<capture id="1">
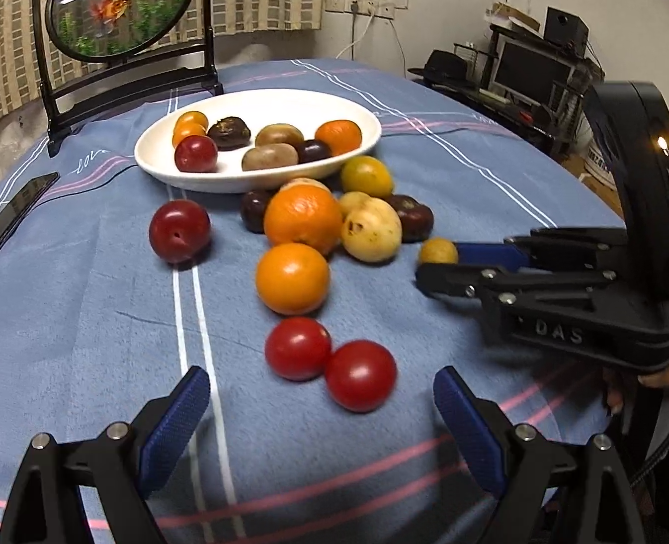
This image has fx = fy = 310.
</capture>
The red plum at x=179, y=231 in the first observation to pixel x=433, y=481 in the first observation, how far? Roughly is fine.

19 centimeters

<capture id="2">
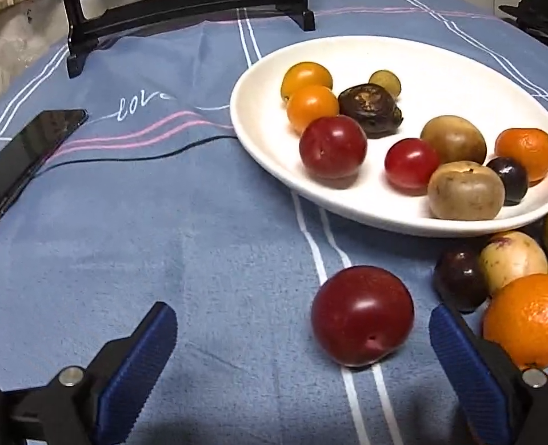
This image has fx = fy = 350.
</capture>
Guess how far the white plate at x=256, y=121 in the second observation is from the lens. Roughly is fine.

24 centimeters

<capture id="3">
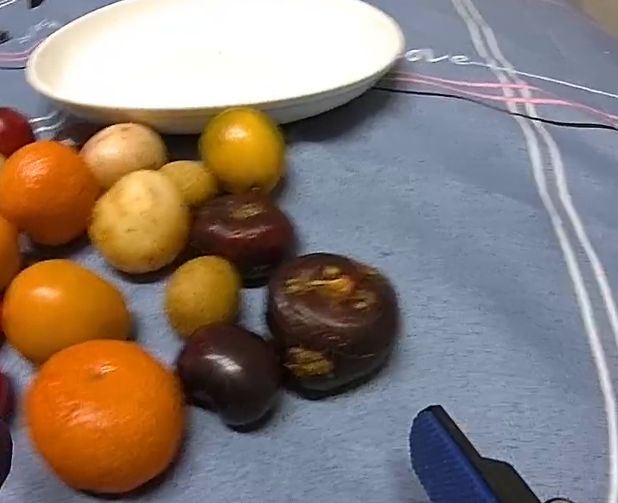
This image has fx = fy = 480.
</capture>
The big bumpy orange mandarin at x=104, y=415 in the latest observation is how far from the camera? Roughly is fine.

10 centimeters

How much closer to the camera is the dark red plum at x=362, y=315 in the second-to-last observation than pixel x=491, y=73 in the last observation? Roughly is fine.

21 centimeters

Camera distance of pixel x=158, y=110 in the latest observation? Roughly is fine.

21 centimeters

